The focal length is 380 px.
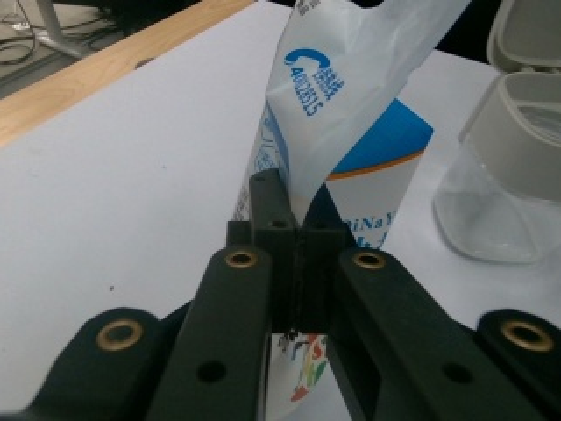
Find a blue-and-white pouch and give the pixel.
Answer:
(342, 114)

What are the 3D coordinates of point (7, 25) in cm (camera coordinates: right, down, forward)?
(-135.2, -91.8, 179.5)

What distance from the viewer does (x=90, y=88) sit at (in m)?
0.410

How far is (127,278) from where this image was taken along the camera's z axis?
0.238 m

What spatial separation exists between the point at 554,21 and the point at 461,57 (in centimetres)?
30.1

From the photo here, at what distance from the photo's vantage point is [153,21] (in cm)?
183.4

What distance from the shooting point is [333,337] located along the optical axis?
86 millimetres

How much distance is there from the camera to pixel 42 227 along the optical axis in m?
0.257

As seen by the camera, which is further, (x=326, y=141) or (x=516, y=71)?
(x=516, y=71)

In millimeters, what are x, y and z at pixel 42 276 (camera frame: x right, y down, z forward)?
(-152, 42, 233)

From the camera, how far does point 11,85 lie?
1.475 meters

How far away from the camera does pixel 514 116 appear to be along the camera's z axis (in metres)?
0.212

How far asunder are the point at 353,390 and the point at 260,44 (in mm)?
451

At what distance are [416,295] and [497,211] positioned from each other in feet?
0.721

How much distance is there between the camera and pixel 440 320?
0.062 m

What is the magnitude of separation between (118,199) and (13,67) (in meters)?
1.749

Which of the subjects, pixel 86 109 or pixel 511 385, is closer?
pixel 511 385

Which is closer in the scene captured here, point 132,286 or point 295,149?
point 295,149
